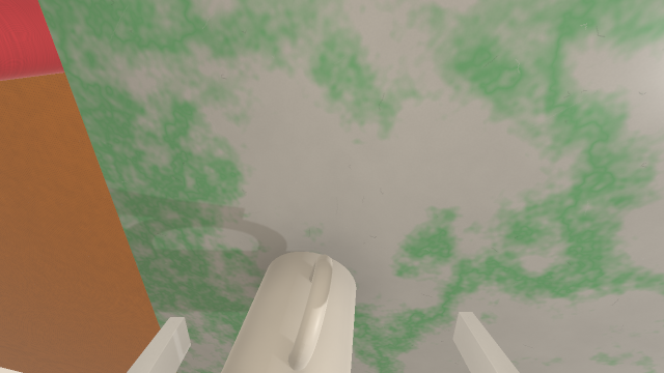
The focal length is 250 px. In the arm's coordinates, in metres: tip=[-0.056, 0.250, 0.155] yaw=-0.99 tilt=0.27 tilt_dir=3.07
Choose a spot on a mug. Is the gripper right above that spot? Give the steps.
Mug: at (284, 315)
Going straight down, the gripper lands at: (343, 213)
Gap right in the picture ≈ -0.027 m
Gap up in the picture ≈ -0.040 m
Picture right, in the arm's axes = (cos(yaw), sin(yaw)) = (cos(-0.99), sin(-0.99)) = (0.549, -0.836)
Picture up, in the arm's axes = (-sin(yaw), cos(yaw)) = (0.836, 0.549)
Move = gap right · picture right + gap up · picture up = -0.027 · (0.549, -0.836) + (-0.040) · (0.836, 0.549) = (-0.048, 0.001) m
New position = tip + move = (-0.056, 0.250) + (-0.048, 0.001) = (-0.104, 0.251) m
Distance to move = √((-0.048)² + 0.001²) = 0.048 m
Lined up (within 0.02 m)? 0.048 ≥ 0.02, so no
